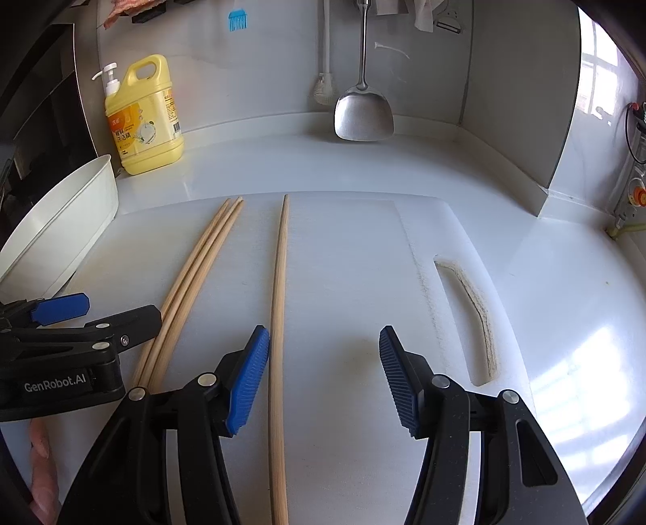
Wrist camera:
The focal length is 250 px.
- farthest of the single chopstick at (279, 291) and the spot at (147, 116): spot at (147, 116)
- farthest of the spot at (295, 267) and the spot at (447, 172): spot at (447, 172)
- farthest of the spot at (528, 284) and the spot at (520, 249): spot at (520, 249)
